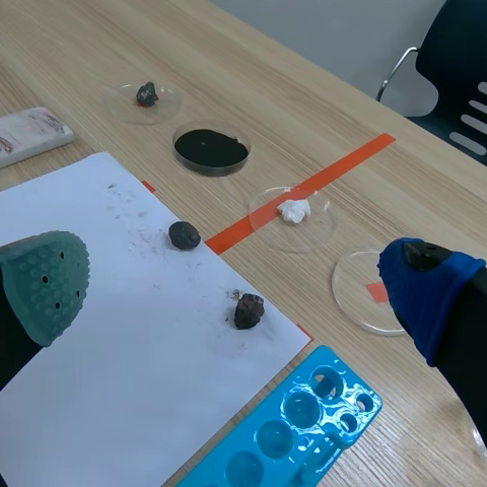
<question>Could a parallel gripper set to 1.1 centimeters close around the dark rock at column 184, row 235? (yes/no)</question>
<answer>no</answer>
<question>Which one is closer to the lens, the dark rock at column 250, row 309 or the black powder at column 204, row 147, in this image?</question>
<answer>the dark rock</answer>
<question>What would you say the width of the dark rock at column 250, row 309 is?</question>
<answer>2.3 centimeters</answer>
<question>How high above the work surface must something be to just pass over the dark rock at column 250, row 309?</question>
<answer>2.1 centimeters</answer>
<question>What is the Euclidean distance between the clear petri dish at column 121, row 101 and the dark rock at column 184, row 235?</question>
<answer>24.3 centimeters</answer>
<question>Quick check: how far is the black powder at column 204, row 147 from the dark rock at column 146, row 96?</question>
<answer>10.6 centimeters</answer>
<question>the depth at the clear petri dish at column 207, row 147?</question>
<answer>45.8 centimeters</answer>
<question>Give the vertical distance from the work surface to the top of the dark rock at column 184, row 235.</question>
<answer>2.0 centimeters</answer>
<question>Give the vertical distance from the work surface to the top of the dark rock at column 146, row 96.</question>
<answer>1.8 centimeters</answer>
